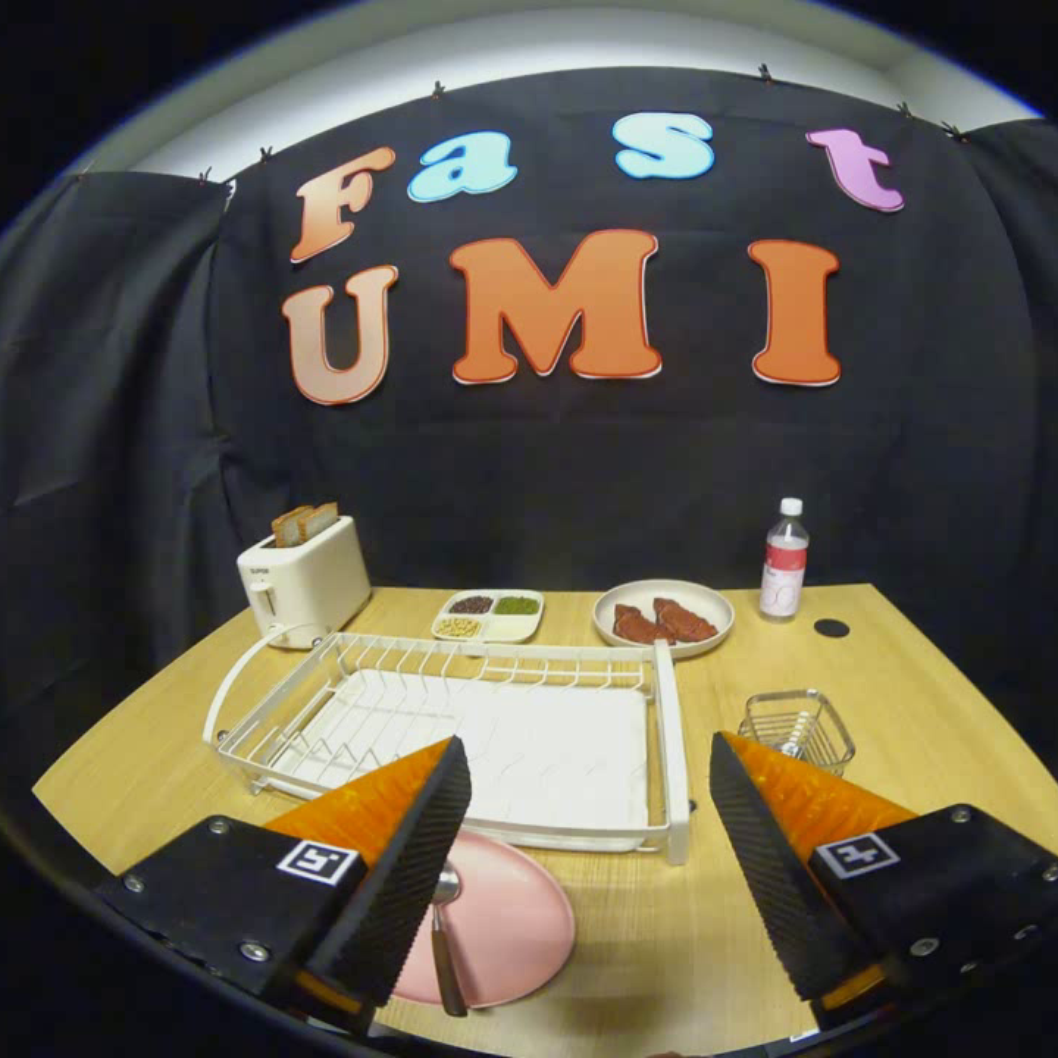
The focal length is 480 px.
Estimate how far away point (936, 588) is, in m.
0.723
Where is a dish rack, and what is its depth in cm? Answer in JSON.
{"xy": [562, 714], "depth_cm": 43.3}
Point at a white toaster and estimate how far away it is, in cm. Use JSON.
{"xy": [307, 582], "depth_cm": 52.6}
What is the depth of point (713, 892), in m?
0.233
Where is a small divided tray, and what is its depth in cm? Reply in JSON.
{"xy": [490, 626], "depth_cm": 61.7}
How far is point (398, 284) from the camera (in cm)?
67.2
